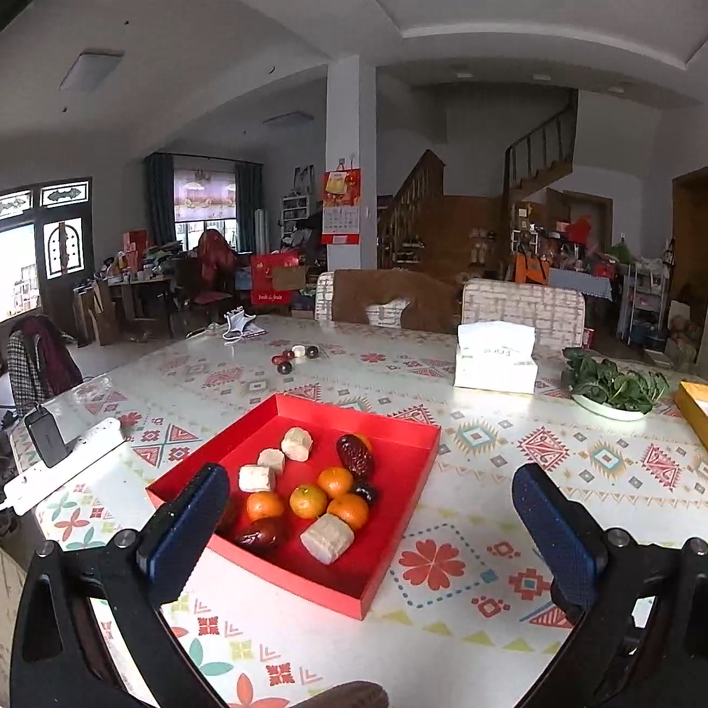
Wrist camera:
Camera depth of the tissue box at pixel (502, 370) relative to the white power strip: farther.
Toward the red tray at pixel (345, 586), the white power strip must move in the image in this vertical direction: down.
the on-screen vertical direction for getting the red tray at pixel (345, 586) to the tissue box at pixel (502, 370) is up
